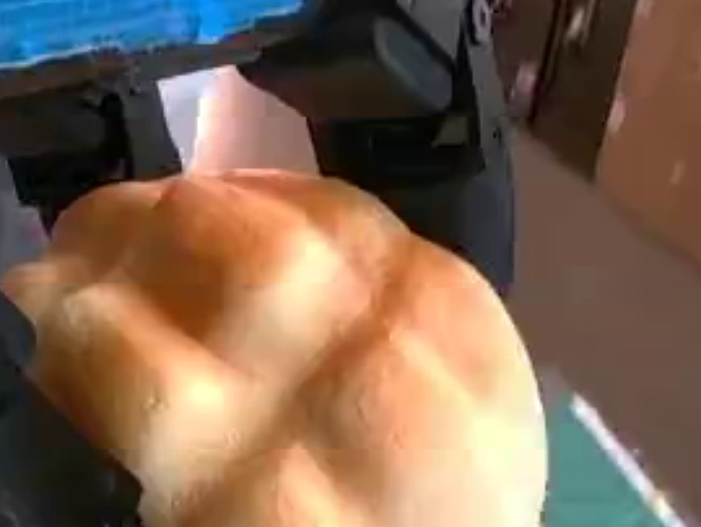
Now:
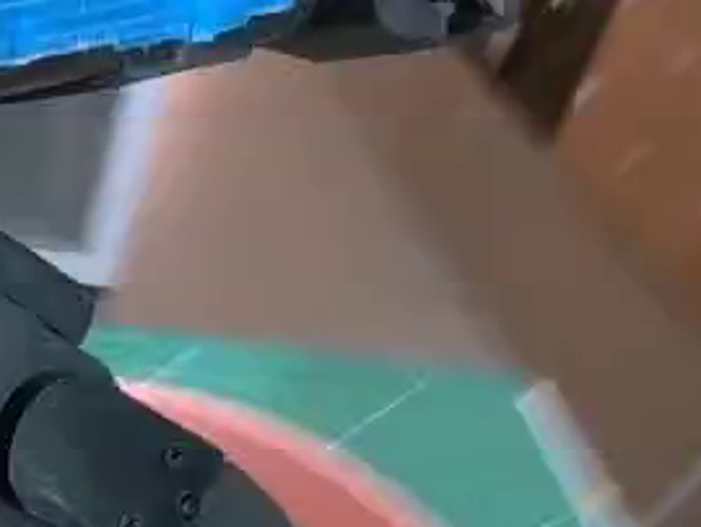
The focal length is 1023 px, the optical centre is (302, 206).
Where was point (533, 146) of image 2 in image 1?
[576, 181]
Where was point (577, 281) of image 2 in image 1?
[646, 306]
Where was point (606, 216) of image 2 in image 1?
[663, 237]
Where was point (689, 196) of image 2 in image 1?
out of view
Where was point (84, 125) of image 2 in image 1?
hidden
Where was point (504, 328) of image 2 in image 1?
[580, 366]
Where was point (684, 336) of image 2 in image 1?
out of view
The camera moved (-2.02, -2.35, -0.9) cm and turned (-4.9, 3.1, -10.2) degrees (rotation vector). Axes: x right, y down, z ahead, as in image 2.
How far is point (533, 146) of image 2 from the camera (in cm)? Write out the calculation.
In image 1: (576, 181)
Lens distortion: small
Without the rotation = (576, 181) rotated by (4.9, -3.1, 10.2) degrees = (526, 138)
Shift in y = 138 - 146 = -8 px, too small to triangulate
Depth ≈ 297.5 cm
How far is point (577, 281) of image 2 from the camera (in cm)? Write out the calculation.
In image 1: (646, 306)
Lens distortion: small
Without the rotation = (646, 306) rotated by (4.9, -3.1, 10.2) degrees = (569, 271)
Shift in y = 271 - 281 = -10 px
Pixels from centre = 271 - 206 = 65 px
Depth = (focal length × move down - pixels from centre × move ahead) / shift = (1023 × (-2.35) - 65 × (-0.9)) / (-10) = (-2404.05 - (-58.5)) / (-10) = -2345.55 / (-10) = 234.6 cm
